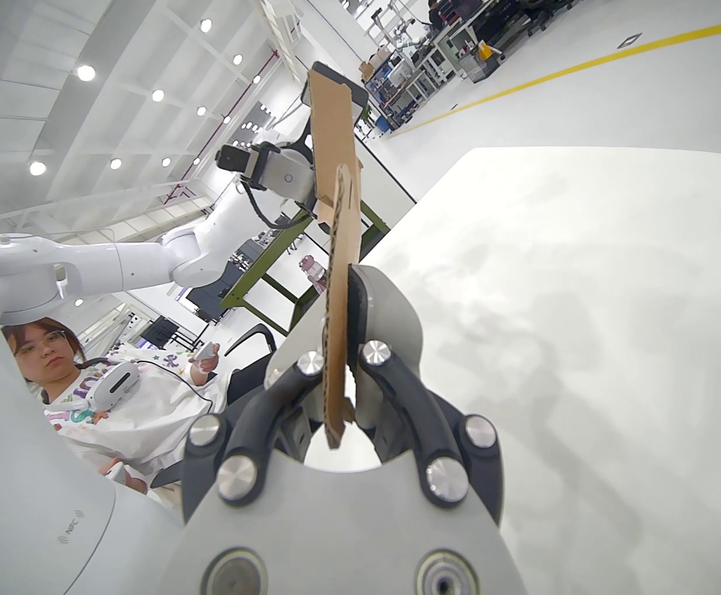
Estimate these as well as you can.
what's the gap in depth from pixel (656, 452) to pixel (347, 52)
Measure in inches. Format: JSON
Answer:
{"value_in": 147.7}
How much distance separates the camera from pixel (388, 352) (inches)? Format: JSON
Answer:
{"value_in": 3.4}
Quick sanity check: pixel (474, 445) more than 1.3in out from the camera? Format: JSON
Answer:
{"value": true}
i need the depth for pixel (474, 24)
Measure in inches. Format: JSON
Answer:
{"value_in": 96.3}
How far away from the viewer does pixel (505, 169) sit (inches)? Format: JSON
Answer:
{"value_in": 17.1}
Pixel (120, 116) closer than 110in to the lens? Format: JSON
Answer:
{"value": false}
